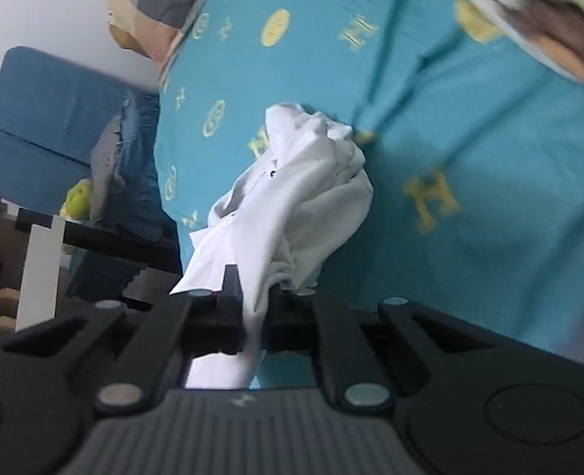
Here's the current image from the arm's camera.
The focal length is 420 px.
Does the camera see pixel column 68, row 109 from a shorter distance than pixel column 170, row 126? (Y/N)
N
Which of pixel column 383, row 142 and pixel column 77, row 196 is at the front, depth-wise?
pixel column 383, row 142
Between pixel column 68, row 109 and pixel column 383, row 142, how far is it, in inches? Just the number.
54.1
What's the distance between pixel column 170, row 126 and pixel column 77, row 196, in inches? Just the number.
24.7
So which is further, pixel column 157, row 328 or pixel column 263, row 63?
pixel column 263, row 63
